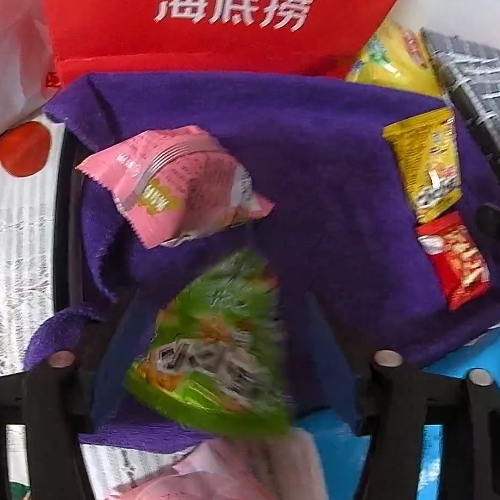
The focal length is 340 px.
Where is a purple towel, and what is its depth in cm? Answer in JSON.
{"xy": [337, 236], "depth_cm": 21.0}
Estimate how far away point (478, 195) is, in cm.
23.4
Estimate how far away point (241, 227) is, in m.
0.20
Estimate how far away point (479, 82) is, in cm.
29.6
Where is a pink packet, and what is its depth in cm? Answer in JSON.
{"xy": [176, 186], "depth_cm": 14.5}
